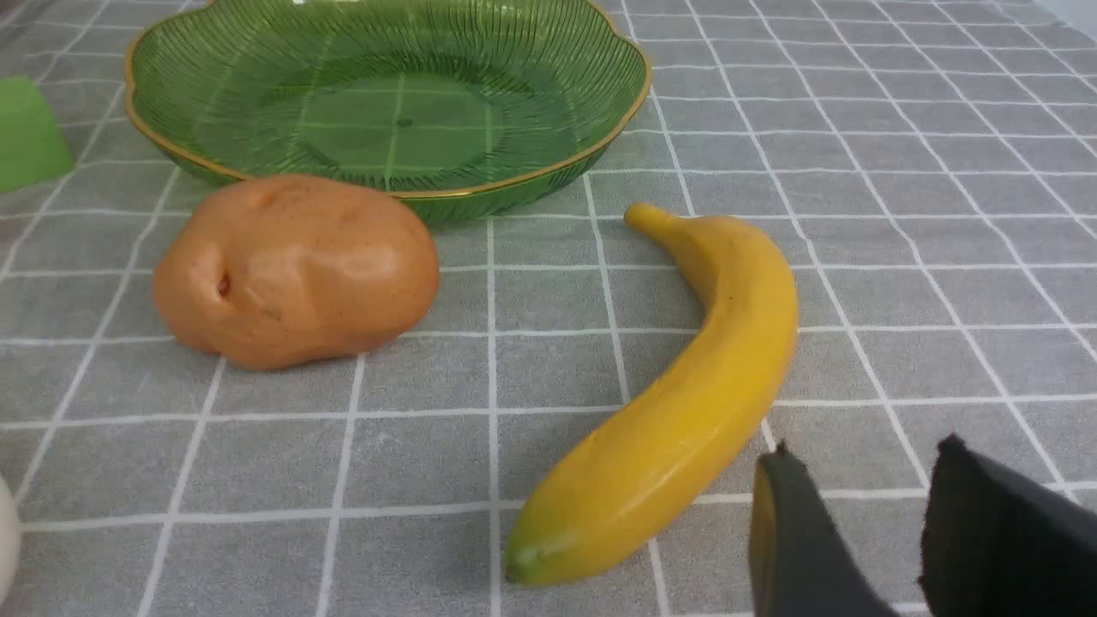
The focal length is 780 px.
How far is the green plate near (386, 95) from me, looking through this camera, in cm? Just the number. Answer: 43.8
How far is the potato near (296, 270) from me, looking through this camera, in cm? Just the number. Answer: 24.6
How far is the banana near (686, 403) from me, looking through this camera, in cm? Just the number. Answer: 22.8
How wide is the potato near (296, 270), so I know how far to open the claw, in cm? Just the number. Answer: 6.4
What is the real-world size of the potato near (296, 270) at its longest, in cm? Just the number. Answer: 9.4
